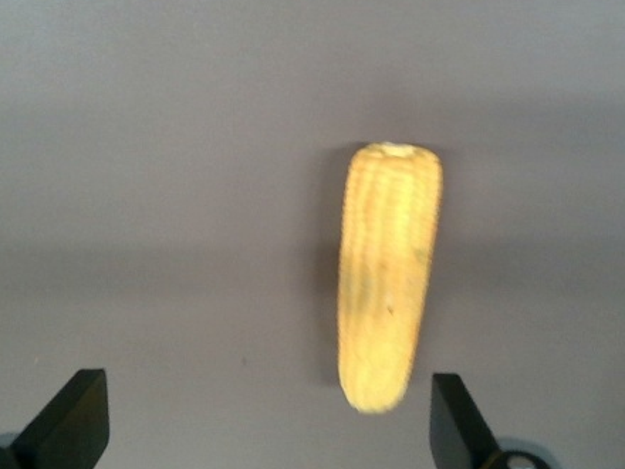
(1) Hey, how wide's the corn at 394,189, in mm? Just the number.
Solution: 47
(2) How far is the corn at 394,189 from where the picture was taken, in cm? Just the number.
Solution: 28
